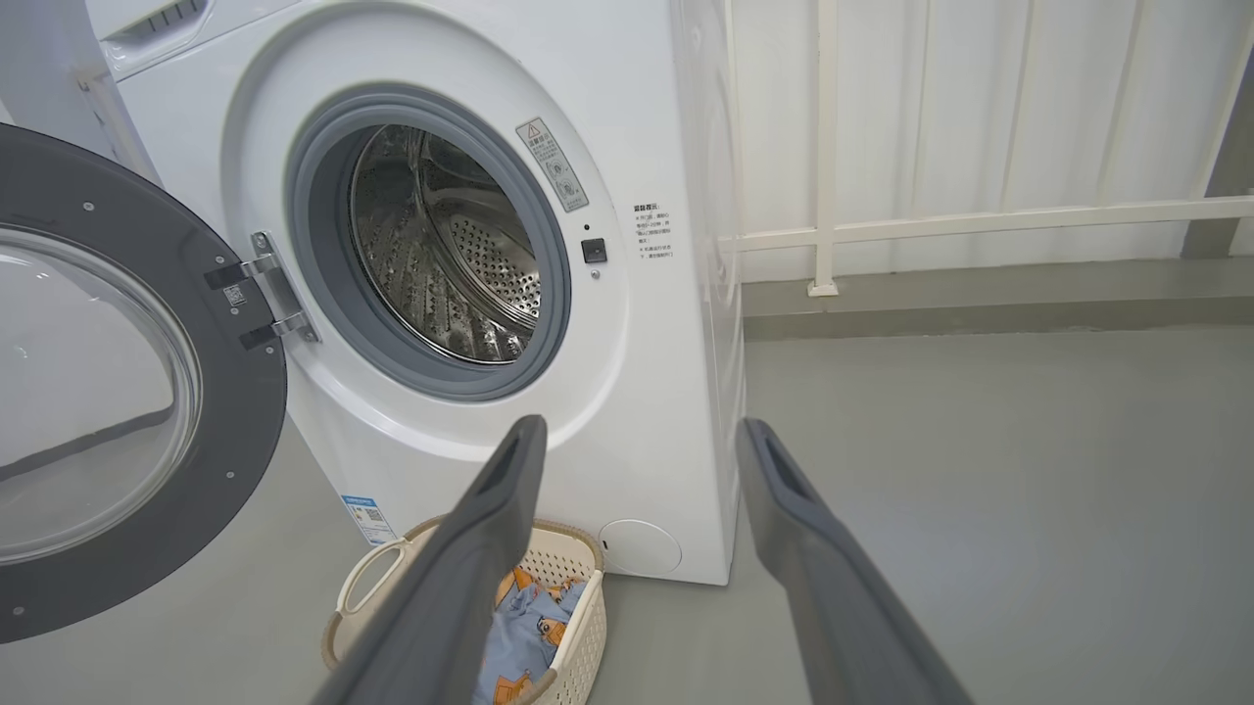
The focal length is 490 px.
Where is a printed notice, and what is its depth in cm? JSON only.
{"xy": [533, 133], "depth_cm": 40.7}
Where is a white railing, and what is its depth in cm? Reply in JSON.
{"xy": [1099, 213], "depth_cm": 98.9}
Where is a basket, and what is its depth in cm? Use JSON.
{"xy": [563, 551], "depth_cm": 58.8}
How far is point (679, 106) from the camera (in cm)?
35.8
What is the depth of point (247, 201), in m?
0.52
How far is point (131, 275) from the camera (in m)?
0.43
